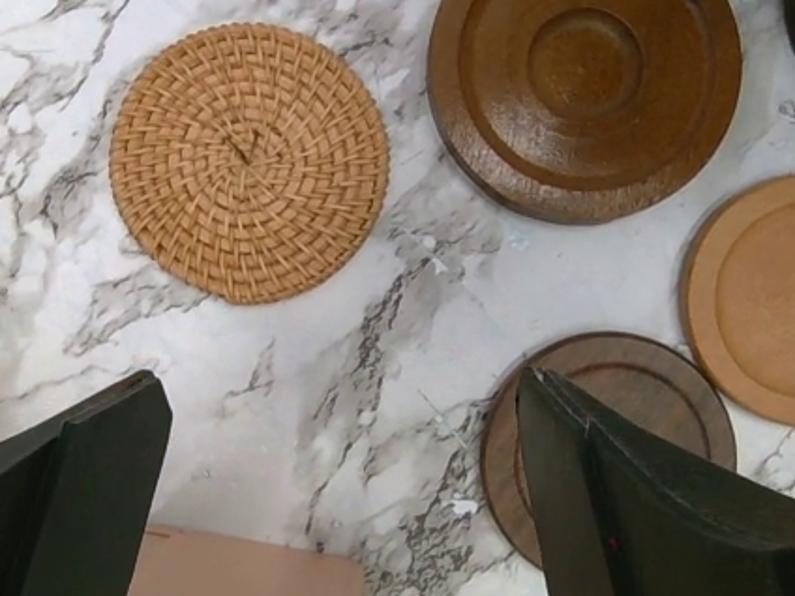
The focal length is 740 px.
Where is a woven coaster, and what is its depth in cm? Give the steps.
Position in the image: (250, 154)
Endpoints: (129, 94), (370, 228)
Apparent span = sqrt((370 - 129)^2 + (228 - 94)^2) = 276 px
Actual span ≈ 9.8 cm
Distance = focal length * actual span / apparent span = 740 * 9.8 / 276 = 26.3 cm
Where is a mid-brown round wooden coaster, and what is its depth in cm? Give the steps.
Position in the image: (584, 51)
Endpoints: (428, 66), (739, 66)
Apparent span = 739 - 428 = 311 px
Actual span ≈ 10.9 cm
Distance = focal length * actual span / apparent span = 740 * 10.9 / 311 = 25.9 cm
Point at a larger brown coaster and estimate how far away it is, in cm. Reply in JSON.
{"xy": [634, 373], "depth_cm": 25.8}
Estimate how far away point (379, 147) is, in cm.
25.9
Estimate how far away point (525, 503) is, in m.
0.255
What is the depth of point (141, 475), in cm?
13.2
